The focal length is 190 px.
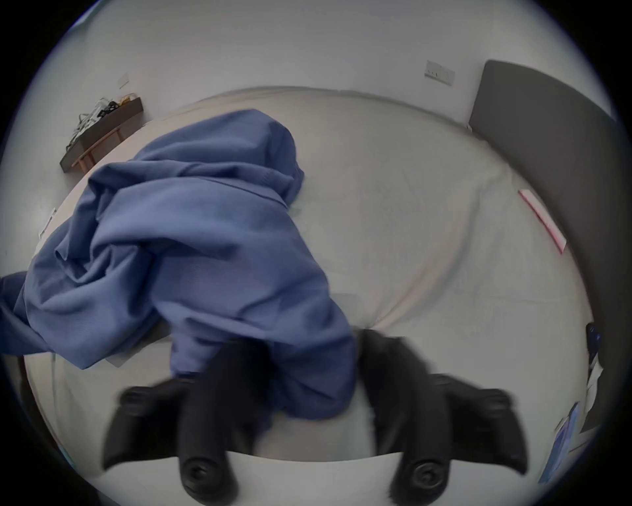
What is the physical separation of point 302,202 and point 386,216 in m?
0.082

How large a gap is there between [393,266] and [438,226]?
81 mm

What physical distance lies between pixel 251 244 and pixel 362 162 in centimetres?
20.8

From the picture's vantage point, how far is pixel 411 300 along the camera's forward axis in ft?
0.398

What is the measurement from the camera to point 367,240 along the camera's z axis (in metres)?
0.152

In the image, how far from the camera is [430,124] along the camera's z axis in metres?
0.461

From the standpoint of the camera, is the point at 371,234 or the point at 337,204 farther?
the point at 337,204

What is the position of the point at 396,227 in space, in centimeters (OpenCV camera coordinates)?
(7.4, -2.4, 16.2)

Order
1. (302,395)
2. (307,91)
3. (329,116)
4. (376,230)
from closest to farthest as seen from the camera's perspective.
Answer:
(302,395), (376,230), (329,116), (307,91)

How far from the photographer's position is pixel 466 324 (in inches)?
4.28

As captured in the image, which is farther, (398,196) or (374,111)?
(374,111)

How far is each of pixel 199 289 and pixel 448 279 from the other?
0.586 feet

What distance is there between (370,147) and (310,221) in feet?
0.642

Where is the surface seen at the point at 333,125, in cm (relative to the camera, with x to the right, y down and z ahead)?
(3.5, -25.7, 32.0)

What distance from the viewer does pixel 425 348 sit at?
3.99 inches

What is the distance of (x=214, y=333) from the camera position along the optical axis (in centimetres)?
8.1

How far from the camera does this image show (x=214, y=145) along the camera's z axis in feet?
0.361

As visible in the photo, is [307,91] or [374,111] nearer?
[374,111]

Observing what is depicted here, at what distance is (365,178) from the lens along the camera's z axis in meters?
0.206

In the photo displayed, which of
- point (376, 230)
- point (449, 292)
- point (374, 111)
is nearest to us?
point (449, 292)

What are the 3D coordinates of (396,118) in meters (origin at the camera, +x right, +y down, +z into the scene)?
(0.238, -0.401, 0.427)

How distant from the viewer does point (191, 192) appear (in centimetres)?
8.1

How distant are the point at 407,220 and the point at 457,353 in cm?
12.7
